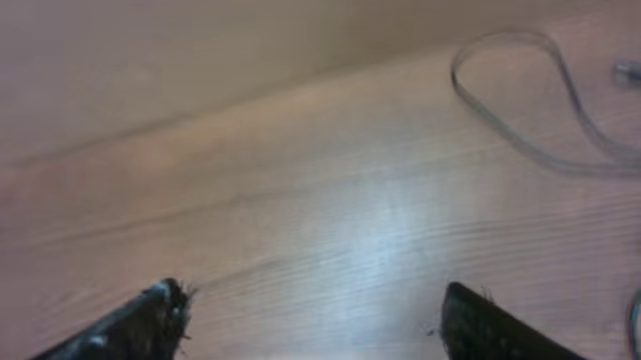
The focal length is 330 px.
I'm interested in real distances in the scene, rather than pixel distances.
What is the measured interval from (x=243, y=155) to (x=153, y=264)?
0.212m

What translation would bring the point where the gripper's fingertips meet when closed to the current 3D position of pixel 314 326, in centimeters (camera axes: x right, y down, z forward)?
(-0.3, 14.9, 30.8)

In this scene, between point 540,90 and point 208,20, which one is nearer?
point 208,20

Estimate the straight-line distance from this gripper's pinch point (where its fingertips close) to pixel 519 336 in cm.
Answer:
5.1

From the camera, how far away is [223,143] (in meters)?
0.509

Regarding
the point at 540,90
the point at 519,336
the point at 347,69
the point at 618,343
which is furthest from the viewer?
the point at 347,69

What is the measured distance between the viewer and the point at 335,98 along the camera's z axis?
1.569 ft

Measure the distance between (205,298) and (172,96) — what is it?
301 mm

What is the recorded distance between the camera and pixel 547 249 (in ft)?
1.180

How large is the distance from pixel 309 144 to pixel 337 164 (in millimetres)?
52

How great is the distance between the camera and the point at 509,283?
361mm

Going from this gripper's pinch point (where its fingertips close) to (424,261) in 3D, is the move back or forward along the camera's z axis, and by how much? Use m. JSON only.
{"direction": "forward", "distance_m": 0.295}

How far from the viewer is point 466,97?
428 mm

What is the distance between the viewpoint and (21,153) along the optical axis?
59.2 cm

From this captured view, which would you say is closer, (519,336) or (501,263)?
(519,336)

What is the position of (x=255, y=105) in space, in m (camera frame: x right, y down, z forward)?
(-0.097, -0.115, 0.512)

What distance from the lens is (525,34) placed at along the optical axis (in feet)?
1.408

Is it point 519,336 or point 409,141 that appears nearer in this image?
point 519,336

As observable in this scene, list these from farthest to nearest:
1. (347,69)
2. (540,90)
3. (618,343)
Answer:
(347,69) → (540,90) → (618,343)

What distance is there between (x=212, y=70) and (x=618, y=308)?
54.7cm

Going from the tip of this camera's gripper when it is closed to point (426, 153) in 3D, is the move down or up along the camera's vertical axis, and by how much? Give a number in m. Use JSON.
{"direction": "up", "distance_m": 0.068}

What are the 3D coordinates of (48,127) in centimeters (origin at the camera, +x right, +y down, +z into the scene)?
(-43.9, -8.4, 52.4)

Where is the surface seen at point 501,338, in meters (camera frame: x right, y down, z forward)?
(0.038, 0.033, 0.066)

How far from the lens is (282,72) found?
0.472m

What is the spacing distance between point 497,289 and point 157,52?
49.2 cm

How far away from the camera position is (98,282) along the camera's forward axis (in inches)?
19.77

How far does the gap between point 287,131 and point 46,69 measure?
314 millimetres
